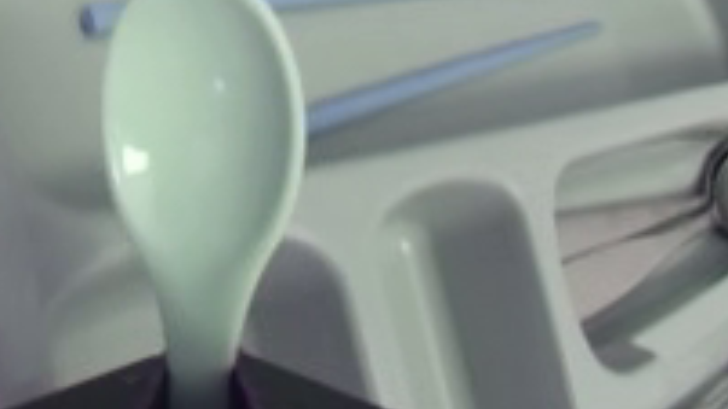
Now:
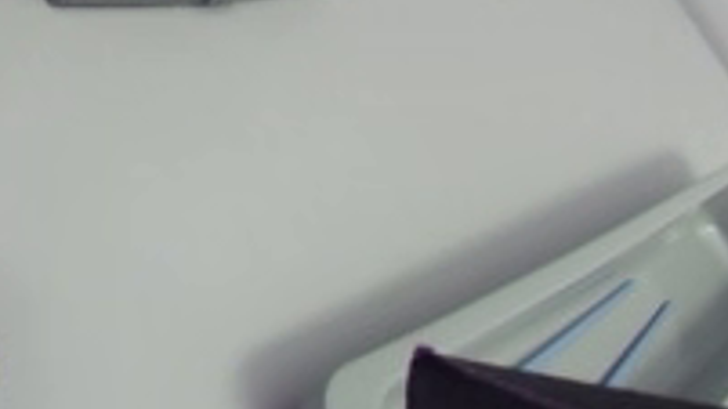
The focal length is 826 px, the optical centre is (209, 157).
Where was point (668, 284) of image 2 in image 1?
[603, 3]
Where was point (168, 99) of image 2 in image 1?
out of view
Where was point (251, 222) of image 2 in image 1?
out of view
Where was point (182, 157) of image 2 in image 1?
out of view
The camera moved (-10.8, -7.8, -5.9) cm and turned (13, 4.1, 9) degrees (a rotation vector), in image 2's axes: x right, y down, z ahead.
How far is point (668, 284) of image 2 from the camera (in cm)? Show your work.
In image 1: (603, 3)
Lens distortion: too large to triangulate
Depth by eye: about 37.4 cm
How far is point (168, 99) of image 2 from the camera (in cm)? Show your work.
In image 1: out of view, so can't triangulate
Depth by eye: about 29.2 cm
